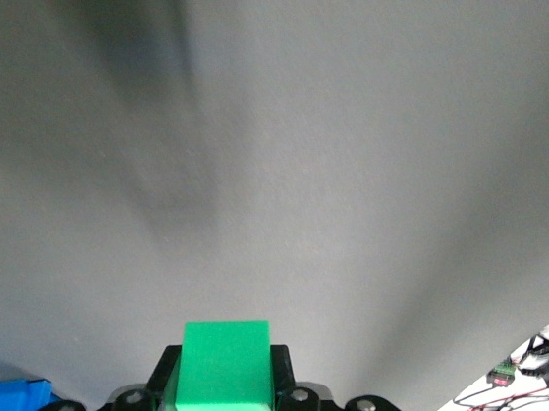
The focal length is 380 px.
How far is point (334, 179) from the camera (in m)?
0.241
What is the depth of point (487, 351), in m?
0.508
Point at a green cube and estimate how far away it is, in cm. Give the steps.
Pixel: (226, 379)
Edges: (177, 379), (272, 377)
Apparent size = sqrt((272 - 177)^2 + (379 - 377)^2) = 95 px
True size ≈ 3.5 cm
Depth = focal length * true size / apparent size = 380 * 3.5 / 95 = 14.0 cm
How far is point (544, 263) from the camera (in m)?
0.343
